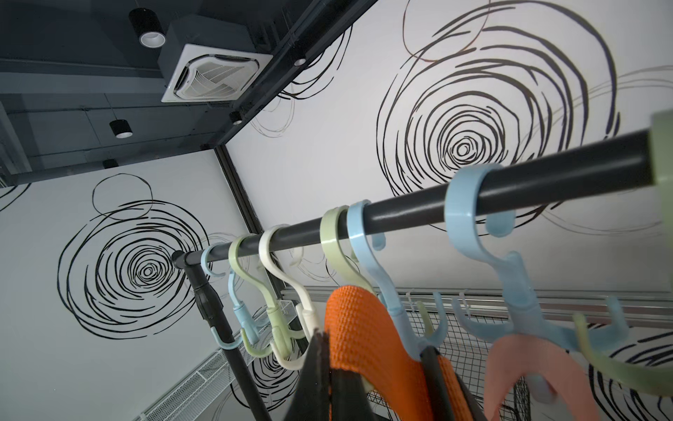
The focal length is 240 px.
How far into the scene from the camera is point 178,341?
0.631 m

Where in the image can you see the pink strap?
(520, 360)

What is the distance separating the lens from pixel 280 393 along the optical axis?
0.808m

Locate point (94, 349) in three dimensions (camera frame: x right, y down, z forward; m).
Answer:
(-0.523, 0.289, 0.520)

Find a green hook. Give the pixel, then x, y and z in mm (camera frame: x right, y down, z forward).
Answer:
(337,248), at (5, 24, 154)

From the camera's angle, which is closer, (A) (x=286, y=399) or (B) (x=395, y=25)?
(B) (x=395, y=25)

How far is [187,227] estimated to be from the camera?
696mm

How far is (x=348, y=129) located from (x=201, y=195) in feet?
1.701

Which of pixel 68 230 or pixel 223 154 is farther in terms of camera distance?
pixel 223 154

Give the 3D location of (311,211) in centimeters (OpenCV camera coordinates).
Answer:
(-5.1, 0.4, 65.7)

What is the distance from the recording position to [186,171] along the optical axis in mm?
721

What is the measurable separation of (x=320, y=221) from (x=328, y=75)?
40.5 centimetres

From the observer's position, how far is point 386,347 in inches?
3.56

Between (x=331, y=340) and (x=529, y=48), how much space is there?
0.413m

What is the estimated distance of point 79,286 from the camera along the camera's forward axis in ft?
1.714

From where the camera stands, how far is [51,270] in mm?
497

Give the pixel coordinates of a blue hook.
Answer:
(386, 290)

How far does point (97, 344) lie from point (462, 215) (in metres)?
0.769

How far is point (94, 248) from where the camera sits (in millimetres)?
550

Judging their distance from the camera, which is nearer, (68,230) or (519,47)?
(519,47)
